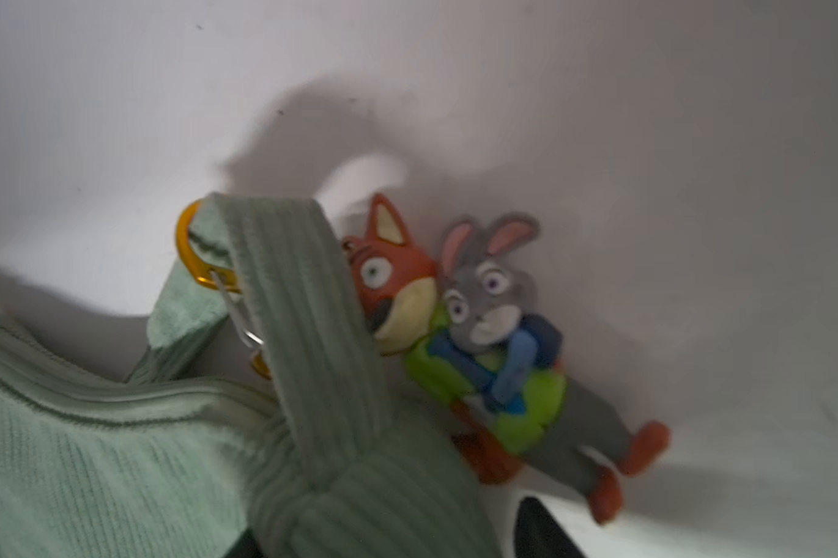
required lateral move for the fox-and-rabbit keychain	right
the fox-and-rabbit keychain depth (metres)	0.090
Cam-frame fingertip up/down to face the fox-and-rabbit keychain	up
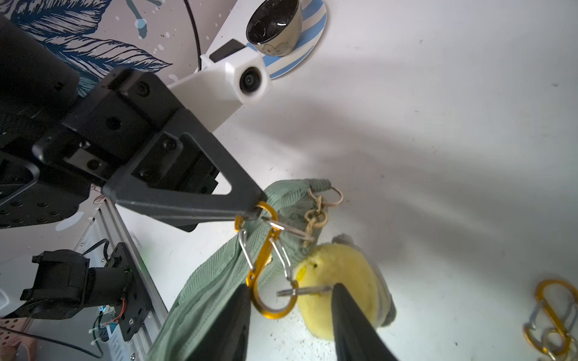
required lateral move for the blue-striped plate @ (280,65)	left
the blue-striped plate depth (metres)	0.400
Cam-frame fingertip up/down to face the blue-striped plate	up
